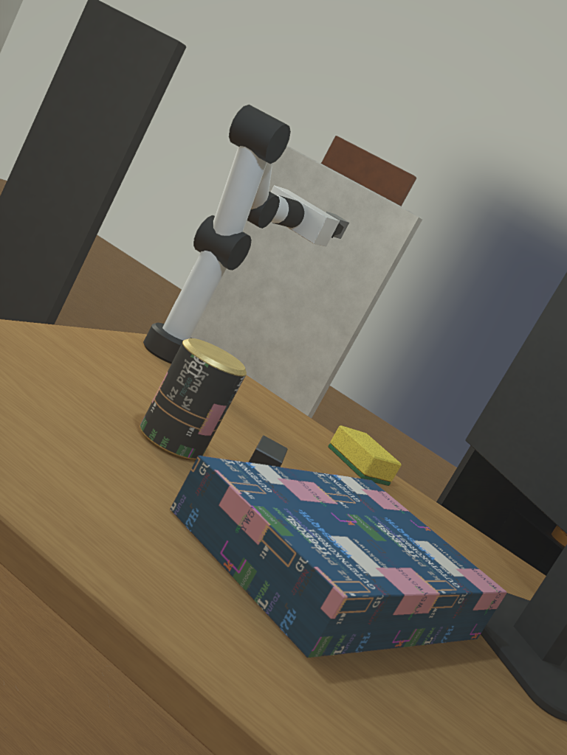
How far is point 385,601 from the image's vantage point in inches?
27.97

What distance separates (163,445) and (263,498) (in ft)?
0.603

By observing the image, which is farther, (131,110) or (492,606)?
(131,110)

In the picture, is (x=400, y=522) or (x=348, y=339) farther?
(x=348, y=339)

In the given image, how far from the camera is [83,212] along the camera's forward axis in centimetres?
298.8

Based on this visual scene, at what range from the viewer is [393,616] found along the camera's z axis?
0.733 m

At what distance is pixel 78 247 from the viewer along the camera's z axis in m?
2.995

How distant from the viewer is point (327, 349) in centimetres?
309.8

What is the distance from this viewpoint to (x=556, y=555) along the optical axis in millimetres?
2558

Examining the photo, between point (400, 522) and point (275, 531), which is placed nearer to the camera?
point (275, 531)

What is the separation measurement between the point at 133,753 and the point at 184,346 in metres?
1.137

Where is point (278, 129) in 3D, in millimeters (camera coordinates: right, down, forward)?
(-6, -312, 1125)

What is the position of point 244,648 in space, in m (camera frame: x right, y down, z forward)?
(-0.028, 0.195, 0.644)

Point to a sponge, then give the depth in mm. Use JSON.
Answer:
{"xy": [364, 456], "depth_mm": 1197}

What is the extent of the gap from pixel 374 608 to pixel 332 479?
0.744 feet

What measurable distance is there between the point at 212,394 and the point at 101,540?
0.254 meters

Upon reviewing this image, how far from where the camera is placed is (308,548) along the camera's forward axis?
0.716 metres

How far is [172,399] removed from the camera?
2.985ft
